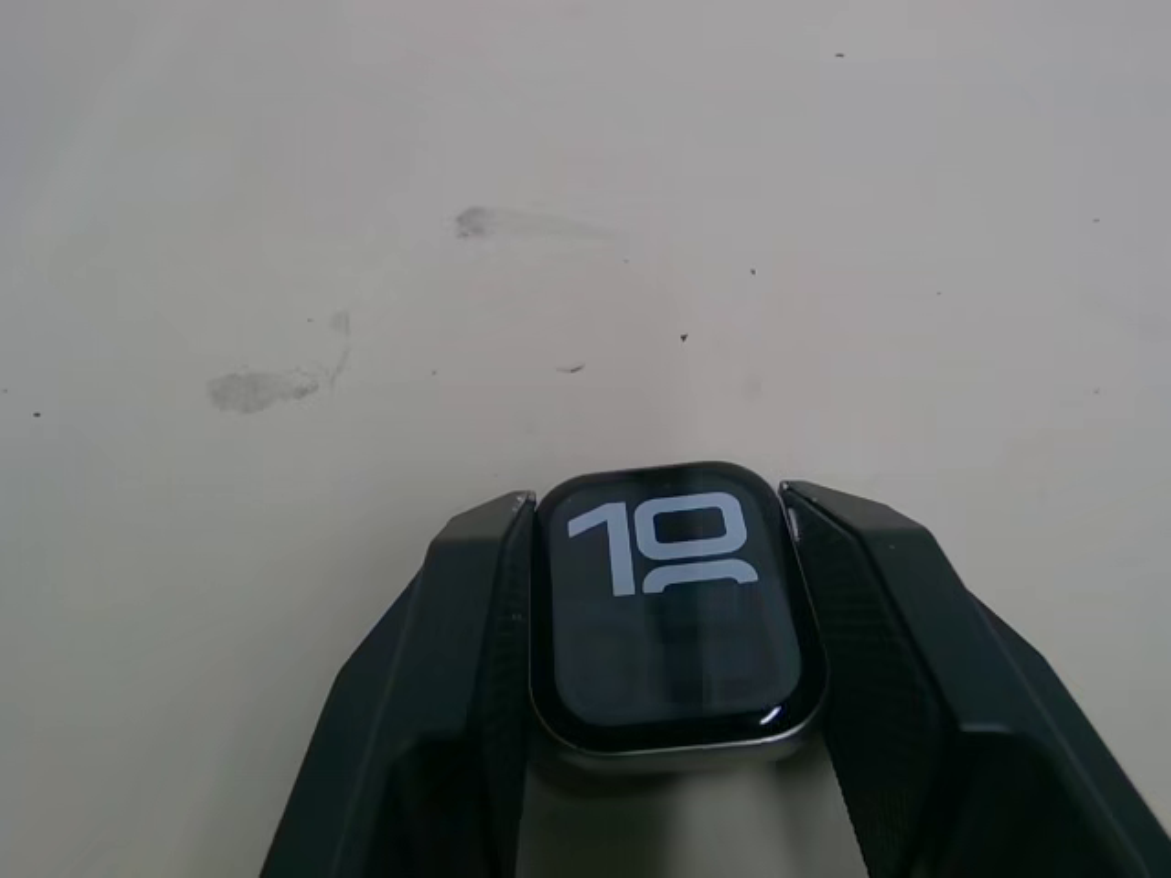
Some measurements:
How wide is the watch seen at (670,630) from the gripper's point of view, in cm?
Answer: 3.3 cm
